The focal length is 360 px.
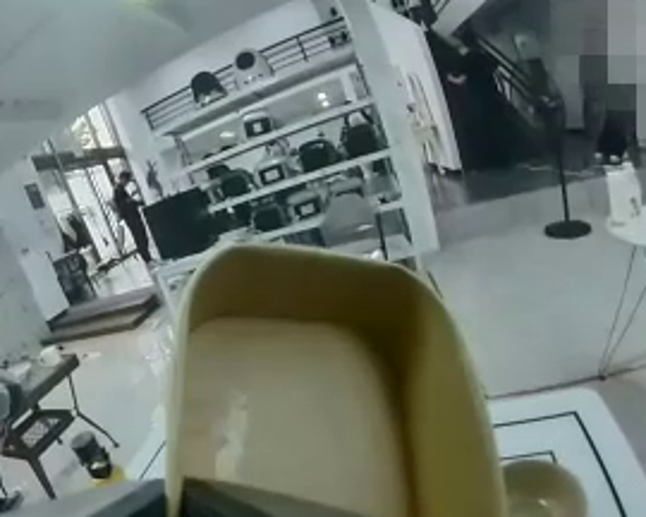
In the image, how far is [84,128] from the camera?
191.83 inches

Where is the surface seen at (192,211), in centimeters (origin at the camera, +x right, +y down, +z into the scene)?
(-95.2, -37.0, 259.1)

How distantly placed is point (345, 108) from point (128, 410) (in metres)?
2.876

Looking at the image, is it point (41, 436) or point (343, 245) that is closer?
point (41, 436)

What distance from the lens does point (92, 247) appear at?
4731 millimetres

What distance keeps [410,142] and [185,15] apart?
7.710 ft

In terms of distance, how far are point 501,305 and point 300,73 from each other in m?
2.296

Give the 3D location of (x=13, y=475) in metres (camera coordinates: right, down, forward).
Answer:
(-1.910, 1.459, 1.489)

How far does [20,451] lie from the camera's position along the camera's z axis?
3.643ft

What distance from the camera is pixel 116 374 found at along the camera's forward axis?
2.687 m

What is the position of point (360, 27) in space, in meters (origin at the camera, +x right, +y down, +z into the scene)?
(0.440, -1.989, 3.070)

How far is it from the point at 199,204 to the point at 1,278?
3202mm

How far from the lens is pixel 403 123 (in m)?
3.232

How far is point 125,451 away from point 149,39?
3.664m

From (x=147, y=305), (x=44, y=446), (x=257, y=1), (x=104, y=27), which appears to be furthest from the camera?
(x=147, y=305)

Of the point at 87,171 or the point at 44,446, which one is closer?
the point at 44,446

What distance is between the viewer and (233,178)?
317.1 centimetres

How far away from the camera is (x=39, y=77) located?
250.2 centimetres

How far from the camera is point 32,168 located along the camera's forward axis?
424.7cm

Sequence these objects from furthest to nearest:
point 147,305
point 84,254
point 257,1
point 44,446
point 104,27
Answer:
point 84,254 → point 147,305 → point 257,1 → point 104,27 → point 44,446

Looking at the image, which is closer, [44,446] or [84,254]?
[44,446]

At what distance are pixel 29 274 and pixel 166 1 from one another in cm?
397.0

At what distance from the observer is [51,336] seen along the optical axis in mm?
3822
